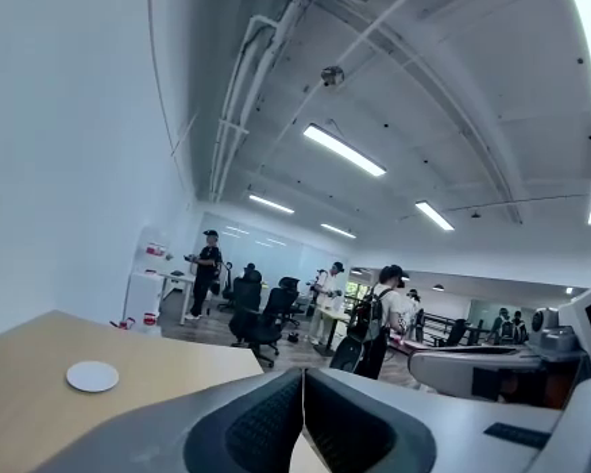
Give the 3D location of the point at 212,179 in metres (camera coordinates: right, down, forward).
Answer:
(-1.534, -1.099, 3.680)

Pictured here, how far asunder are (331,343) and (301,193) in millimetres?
3455

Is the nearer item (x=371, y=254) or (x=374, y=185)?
(x=374, y=185)

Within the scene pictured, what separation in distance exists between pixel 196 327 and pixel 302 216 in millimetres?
3553

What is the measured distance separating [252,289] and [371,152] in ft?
9.280

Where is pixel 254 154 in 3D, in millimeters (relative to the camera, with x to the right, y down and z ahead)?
(-864, -1754, 4270)

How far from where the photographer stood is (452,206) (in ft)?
11.824

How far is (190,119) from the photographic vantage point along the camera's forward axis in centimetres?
197.6

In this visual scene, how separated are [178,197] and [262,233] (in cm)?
239.9

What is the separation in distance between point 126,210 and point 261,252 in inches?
146.77

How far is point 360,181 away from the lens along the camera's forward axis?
13.578ft

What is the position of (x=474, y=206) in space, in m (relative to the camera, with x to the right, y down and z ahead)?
(3.428, -0.705, 3.256)

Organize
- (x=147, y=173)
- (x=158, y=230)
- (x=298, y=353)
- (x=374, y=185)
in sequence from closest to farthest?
(x=147, y=173)
(x=158, y=230)
(x=298, y=353)
(x=374, y=185)

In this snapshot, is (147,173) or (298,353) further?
(298,353)

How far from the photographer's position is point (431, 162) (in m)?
2.881

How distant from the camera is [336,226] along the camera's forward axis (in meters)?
5.363

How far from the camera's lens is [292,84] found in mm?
2298

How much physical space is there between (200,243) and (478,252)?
6.252m

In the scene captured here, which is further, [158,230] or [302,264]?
[302,264]

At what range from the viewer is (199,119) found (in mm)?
2258

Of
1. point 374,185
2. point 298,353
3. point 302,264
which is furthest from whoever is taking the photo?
point 302,264

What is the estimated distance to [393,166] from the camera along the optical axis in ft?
11.017

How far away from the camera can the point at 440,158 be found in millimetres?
2723
